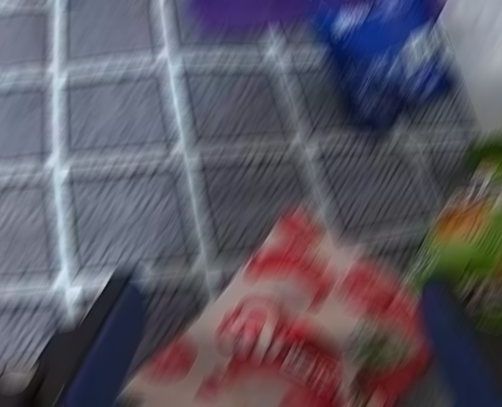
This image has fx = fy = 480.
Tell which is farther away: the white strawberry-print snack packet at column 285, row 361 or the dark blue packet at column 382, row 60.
The dark blue packet

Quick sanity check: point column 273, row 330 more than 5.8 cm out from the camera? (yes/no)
Yes

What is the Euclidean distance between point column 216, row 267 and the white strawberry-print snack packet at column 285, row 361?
3.5 cm

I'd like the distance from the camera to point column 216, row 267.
14.2 cm

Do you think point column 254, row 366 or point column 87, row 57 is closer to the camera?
Point column 254, row 366

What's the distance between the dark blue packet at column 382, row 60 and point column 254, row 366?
11.0 cm

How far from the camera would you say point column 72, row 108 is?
15.4 cm

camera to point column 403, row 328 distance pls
13.3 cm

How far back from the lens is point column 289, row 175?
16.0 cm

